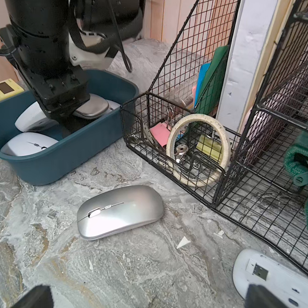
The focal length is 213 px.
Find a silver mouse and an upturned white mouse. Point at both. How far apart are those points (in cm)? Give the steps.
Silver mouse: pixel (120, 211), depth ≈ 26.5 cm
Upturned white mouse: pixel (300, 297), depth ≈ 20.1 cm
Gap in the image plane ≈ 19.1 cm
Depth gap = 26.5 − 20.1 = 6.4 cm
Total distance = √(gap in the image plane² + depth gap²) = √(19.1² + 6.4²) = 20.1 cm
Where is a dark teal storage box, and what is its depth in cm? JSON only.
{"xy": [42, 165], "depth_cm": 29.1}
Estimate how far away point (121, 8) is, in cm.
21.8
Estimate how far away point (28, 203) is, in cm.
30.6
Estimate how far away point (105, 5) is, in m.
0.211
